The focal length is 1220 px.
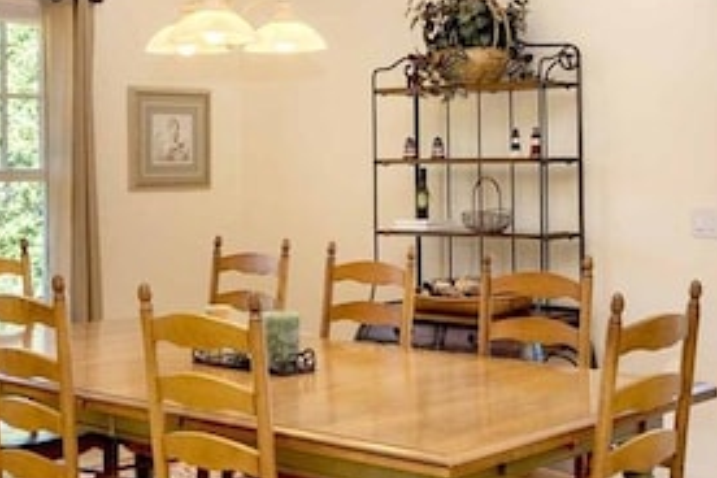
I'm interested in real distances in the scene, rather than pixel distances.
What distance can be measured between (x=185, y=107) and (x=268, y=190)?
613 mm

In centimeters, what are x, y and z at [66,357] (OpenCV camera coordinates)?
(-70, 28, 297)

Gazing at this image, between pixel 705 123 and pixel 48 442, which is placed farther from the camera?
pixel 705 123

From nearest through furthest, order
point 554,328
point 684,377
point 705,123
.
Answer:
point 684,377
point 554,328
point 705,123

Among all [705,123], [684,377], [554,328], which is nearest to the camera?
[684,377]

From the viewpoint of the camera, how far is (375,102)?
5.84 metres

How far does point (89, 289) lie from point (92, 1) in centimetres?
133

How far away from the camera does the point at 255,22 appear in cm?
635

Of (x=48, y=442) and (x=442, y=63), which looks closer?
(x=48, y=442)

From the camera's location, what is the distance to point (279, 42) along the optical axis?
3.45 metres

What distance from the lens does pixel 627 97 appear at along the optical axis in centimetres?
496

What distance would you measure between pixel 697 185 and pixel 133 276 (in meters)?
2.76

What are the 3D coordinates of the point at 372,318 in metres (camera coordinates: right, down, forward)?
(0.05, 0.26, 4.02)

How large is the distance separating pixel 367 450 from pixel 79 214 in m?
3.39

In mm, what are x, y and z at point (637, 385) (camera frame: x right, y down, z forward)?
(576, 301, 2520)

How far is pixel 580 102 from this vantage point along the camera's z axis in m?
5.08

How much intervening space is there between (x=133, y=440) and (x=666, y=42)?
282 cm

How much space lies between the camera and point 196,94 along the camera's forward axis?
20.5 feet

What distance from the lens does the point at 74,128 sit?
5.53 m

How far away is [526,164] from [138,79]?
196 centimetres

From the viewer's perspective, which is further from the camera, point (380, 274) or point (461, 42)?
point (461, 42)

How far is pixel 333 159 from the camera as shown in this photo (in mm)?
6066

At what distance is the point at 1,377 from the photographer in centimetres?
331
